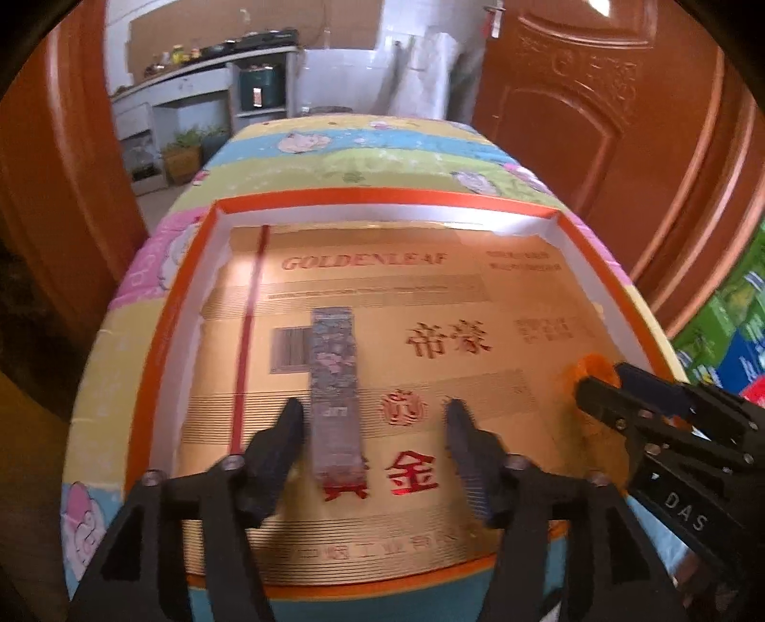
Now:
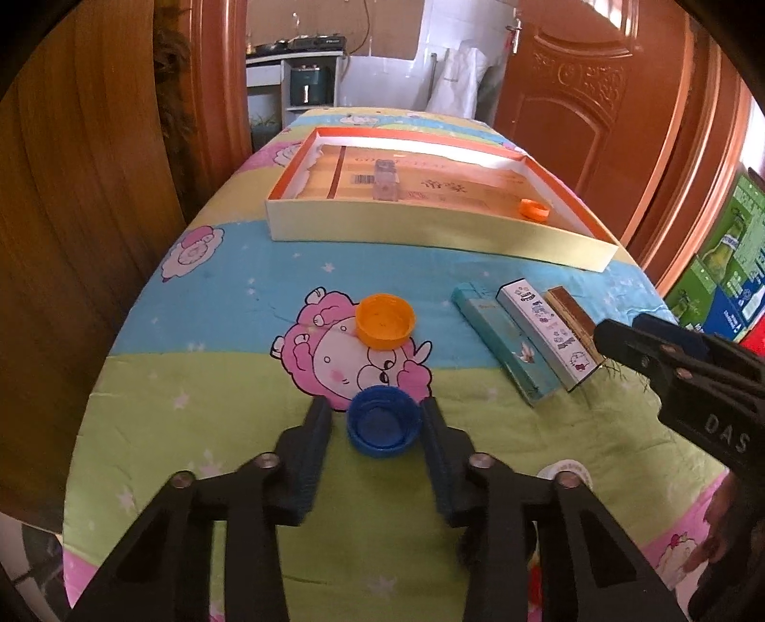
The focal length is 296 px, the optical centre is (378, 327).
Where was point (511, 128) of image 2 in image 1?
[493, 125]
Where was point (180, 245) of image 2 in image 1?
[67, 518]
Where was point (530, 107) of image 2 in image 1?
[516, 100]
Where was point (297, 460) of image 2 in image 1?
on the gripper
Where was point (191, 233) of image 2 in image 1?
[71, 495]
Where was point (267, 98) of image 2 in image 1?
[215, 105]
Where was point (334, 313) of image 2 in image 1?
out of view
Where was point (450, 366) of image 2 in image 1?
out of view
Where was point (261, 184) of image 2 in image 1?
[133, 363]
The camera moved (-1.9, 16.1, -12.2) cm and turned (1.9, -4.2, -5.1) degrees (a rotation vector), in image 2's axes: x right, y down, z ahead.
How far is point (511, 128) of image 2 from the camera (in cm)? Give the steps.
In image 1: (493, 125)
Lens distortion: too large to triangulate
Depth ≈ 89.0 cm
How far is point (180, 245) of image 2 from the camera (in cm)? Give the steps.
In image 1: (67, 518)
Lens distortion: too large to triangulate
Depth ≈ 19.4 cm
